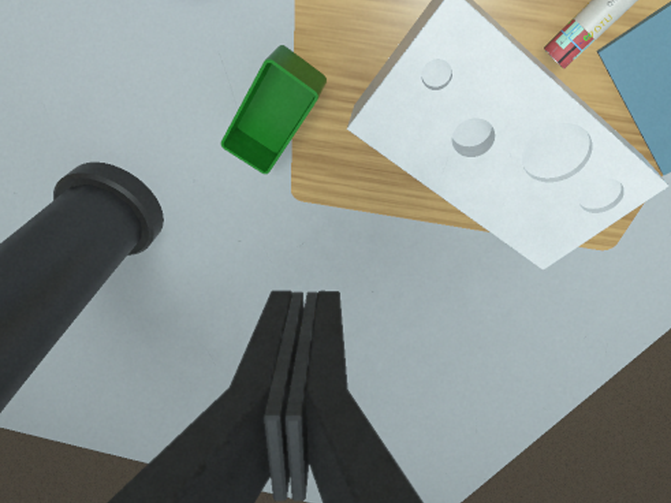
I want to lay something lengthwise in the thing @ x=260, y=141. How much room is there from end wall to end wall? Approx. 7.1 cm.
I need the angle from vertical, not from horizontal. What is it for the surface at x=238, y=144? Approx. 0 deg.
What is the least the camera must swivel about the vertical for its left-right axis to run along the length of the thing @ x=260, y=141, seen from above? Approx. 56 deg.
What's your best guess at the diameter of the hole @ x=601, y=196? Approx. 2.7 cm.
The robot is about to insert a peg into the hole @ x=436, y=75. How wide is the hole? Approx. 1.7 cm.
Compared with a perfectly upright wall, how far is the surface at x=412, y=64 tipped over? Approx. 90 deg.
